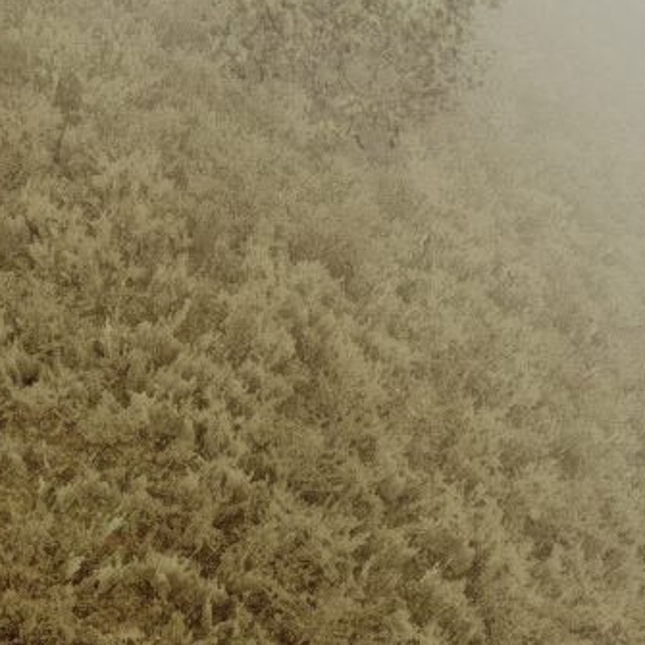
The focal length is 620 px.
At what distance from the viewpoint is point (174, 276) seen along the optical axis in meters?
5.18

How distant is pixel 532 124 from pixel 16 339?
9.70m

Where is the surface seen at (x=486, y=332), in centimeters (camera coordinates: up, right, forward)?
(-11, 160, 583)

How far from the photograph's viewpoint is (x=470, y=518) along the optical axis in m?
4.75

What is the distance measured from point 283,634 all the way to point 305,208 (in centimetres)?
406

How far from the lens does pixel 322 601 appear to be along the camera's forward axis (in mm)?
3555

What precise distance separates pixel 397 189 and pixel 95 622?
5180 millimetres

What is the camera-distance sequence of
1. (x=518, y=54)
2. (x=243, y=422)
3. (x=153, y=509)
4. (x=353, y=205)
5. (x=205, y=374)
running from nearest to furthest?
(x=153, y=509)
(x=243, y=422)
(x=205, y=374)
(x=353, y=205)
(x=518, y=54)

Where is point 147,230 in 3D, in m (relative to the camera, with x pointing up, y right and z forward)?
(0.69, -1.34, 5.24)

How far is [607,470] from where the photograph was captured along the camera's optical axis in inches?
222

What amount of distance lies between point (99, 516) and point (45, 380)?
3.87ft

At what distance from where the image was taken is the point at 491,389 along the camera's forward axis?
19.3 ft

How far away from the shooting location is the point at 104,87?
6.04m

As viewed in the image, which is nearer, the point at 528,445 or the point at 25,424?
the point at 25,424

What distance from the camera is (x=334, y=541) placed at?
12.5 ft

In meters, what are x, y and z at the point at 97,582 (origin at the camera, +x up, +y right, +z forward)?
(-1.55, -1.31, 3.72)

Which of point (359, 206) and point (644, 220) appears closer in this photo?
point (359, 206)

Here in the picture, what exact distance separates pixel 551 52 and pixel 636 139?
308cm

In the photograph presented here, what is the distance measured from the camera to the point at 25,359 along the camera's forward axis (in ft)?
14.2

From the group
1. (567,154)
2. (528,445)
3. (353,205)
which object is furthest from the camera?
(567,154)

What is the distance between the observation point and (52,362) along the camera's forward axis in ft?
15.1

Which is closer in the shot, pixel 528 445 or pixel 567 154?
pixel 528 445

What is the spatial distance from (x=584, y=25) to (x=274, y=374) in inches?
700
